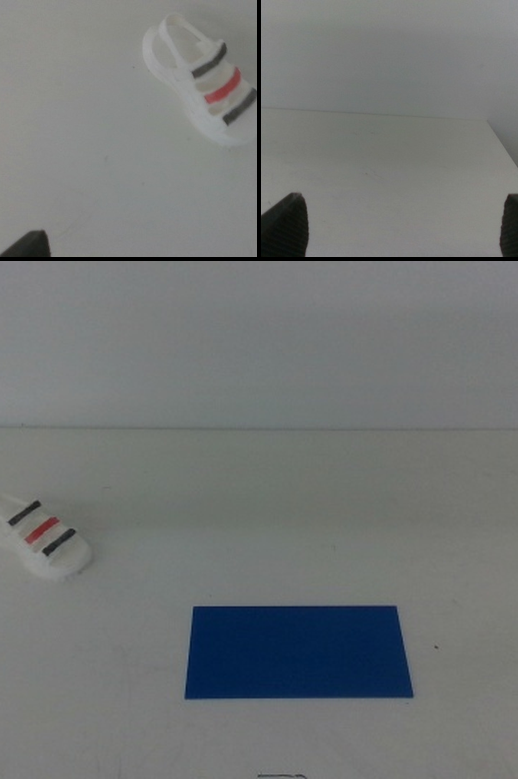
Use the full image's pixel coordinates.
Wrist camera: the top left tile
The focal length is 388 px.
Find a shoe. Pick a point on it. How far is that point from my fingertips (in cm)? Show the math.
Where the fingertips would meet: pixel (177, 250), depth ≈ 11.9 cm
Shoe: pixel (205, 79), depth ≈ 31.1 cm
Forward = object depth − fingertip depth = 31.1 − 11.9 = 19.2 cm
Right of the fingertips ≈ 2.9 cm
Down from the fingertips ≈ -9.0 cm
Total distance = √(forward² + right² + down²) = √(19.2² + 2.9² + (-9.0)²) = 21.4 cm
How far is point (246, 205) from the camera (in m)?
0.325
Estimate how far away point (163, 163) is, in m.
0.325
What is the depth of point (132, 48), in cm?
34.9
